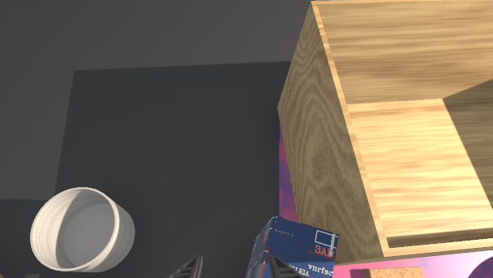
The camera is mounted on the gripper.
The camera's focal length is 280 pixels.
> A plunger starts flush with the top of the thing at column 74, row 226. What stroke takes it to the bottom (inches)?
1.8 inches
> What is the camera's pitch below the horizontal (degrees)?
61°
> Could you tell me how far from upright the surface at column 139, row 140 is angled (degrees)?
90°
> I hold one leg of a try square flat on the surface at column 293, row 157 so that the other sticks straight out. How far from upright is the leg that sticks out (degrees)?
90°
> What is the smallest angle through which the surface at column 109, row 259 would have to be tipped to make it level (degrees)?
89°
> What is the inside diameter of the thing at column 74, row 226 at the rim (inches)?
2.4 inches
